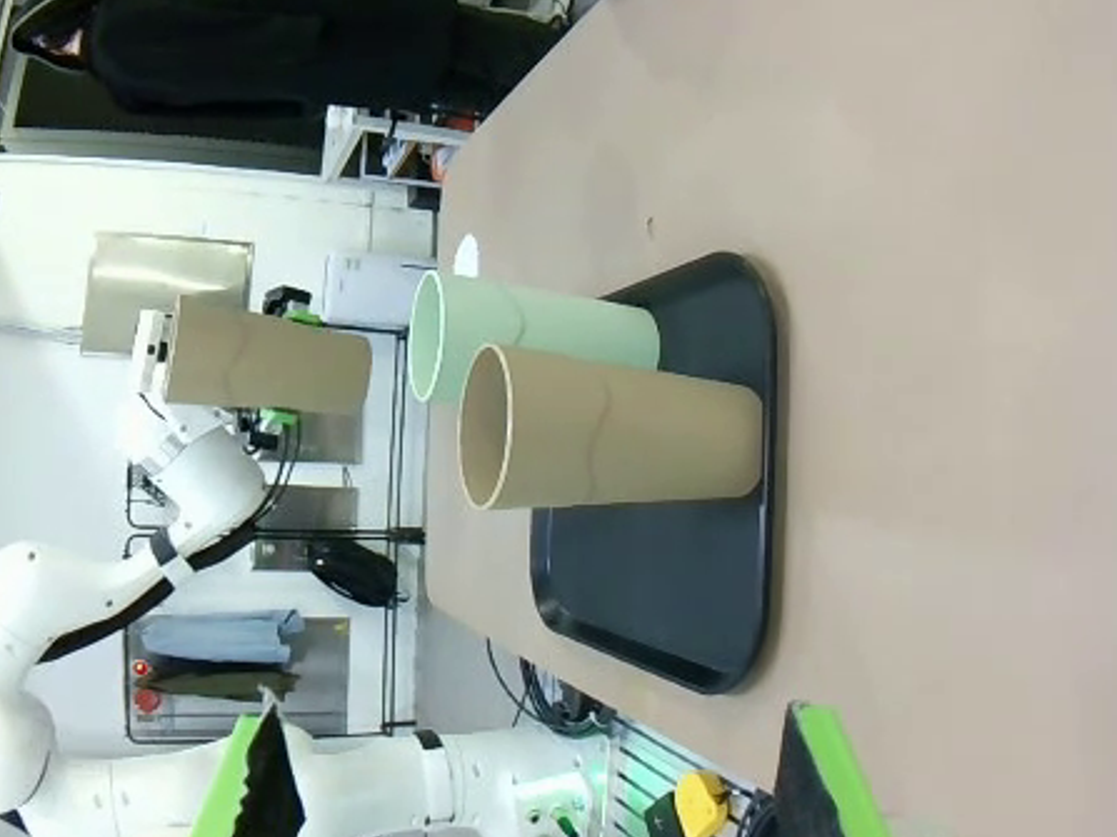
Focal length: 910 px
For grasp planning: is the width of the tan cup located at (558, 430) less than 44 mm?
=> No
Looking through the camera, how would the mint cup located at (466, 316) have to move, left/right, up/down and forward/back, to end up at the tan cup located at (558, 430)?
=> 51 mm to the right, then 77 mm down, then 114 mm back
